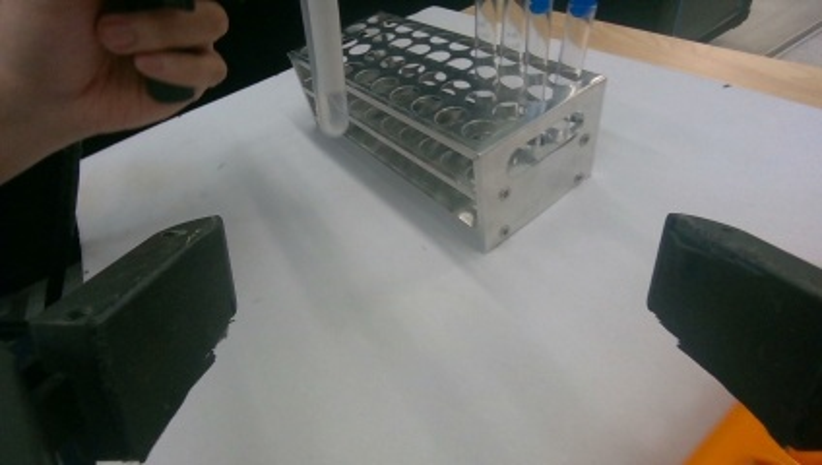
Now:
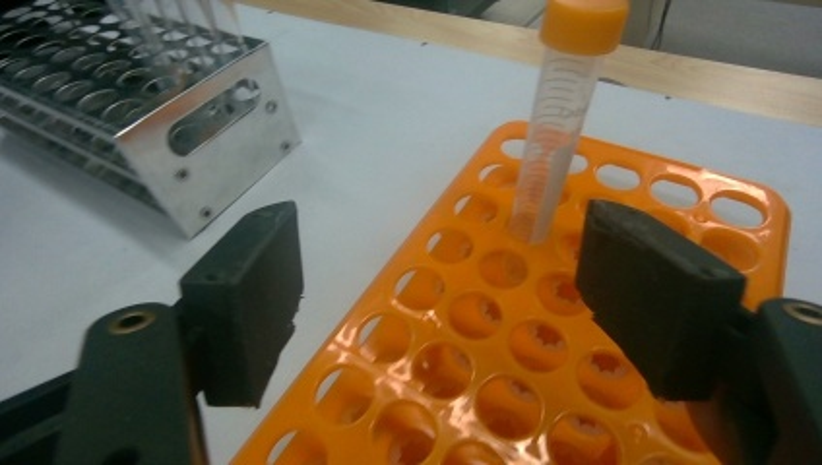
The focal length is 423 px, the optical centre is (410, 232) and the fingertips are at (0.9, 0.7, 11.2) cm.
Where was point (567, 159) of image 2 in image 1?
out of view
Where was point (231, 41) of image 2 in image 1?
[570, 73]
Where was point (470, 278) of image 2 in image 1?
out of view
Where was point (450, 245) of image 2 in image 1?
out of view
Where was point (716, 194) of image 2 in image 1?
out of view
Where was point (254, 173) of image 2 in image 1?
[548, 200]
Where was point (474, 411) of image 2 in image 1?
out of view
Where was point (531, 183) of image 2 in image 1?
out of view
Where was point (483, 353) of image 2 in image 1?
out of view
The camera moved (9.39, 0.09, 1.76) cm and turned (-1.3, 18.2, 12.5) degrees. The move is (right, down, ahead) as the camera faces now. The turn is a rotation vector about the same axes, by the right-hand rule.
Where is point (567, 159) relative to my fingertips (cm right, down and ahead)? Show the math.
In image 1: out of view, so can't triangulate
Depth ≈ 13.6 cm
Right of the camera = (x - centre x) × depth / focal length = (567 - 410) × 13.6 / 423 = 5.0 cm
Down from the camera = (y - centre y) × depth / focal length = (159 - 232) × 13.6 / 423 = -2.3 cm
From the fingertips = (right, down, depth) - fingertips = (5.0, -2.3, 13.6) - (0.9, 0.7, 11.2) = (4.1, -3.0, 2.4) cm
Between the fingers? no
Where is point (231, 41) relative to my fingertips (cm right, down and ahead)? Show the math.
In image 1: (570, 73)
Lens distortion: small
Without the rotation = (570, 73) rotated by (1.3, -18.2, -12.5) degrees = (394, 55)
Parallax in x = 394 - 231 = 163 px
Pixels from centre = 394 - 410 = -16 px
Depth = (focal length × move right - pixels from centre × move ahead) / parallax = (423 × 9.39 - (-16) × 1.76) / 163 = (3971.97 - (-28.16)) / 163 = 4000.13 / 163 = 24.5 cm
Right of the camera = (x - centre x) × depth / focal length = (231 - 410) × 24.5 / 423 = -10.4 cm
Down from the camera = (y - centre y) × depth / focal length = (41 - 232) × 24.5 / 423 = -11.1 cm
From the fingertips = (right, down, depth) - fingertips = (-10.4, -11.1, 24.5) - (0.9, 0.7, 11.2) = (-11.3, -11.8, 13.3) cm
Between the fingers? no
